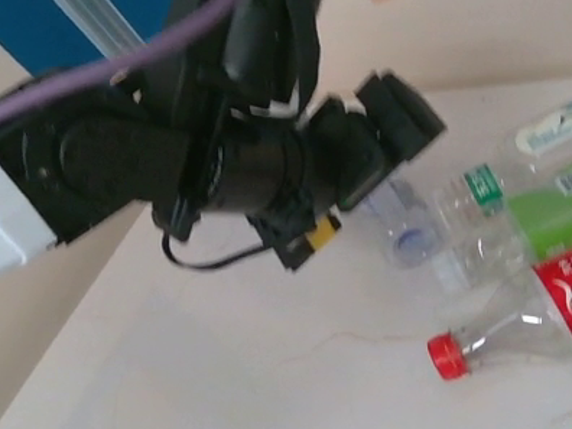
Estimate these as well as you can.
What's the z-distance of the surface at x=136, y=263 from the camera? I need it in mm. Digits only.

716

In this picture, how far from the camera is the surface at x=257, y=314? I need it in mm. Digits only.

542

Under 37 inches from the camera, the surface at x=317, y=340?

yes

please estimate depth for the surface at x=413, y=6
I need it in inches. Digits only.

21.8

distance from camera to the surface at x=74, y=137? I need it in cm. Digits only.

23.6

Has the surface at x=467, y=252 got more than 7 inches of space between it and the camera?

yes

